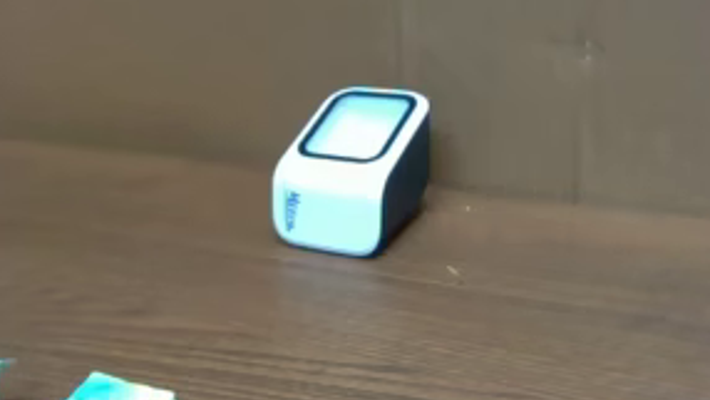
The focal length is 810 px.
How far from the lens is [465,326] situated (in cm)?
48.0

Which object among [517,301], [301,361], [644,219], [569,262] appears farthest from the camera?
[644,219]

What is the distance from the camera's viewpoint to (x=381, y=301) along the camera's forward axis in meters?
0.52

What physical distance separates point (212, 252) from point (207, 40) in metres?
0.24

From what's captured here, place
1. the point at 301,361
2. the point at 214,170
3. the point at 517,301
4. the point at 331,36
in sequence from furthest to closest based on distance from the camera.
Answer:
the point at 214,170
the point at 331,36
the point at 517,301
the point at 301,361

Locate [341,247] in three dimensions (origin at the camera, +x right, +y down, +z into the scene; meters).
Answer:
(-0.010, 0.034, 0.576)

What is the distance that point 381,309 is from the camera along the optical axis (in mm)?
505

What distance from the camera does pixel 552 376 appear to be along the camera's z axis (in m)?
0.43

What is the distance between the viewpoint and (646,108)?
0.59 metres

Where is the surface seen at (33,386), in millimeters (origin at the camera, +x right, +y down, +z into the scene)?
(-184, 107, 454)

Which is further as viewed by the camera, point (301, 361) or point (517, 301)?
point (517, 301)

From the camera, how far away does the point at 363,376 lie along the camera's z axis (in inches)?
17.37

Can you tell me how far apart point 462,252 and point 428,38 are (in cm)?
18.3

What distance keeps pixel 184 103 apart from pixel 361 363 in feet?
1.39

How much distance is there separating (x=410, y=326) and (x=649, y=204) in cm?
24.1

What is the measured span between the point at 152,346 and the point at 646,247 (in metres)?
0.34

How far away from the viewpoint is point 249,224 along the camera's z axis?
645 mm

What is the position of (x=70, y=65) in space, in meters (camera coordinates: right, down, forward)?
(-0.300, -0.141, 0.847)

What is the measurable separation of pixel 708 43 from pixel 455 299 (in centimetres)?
24.9

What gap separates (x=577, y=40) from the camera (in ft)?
1.95

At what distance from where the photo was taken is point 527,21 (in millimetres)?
605

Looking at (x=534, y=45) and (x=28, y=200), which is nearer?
(x=534, y=45)

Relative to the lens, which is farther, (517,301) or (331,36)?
(331,36)
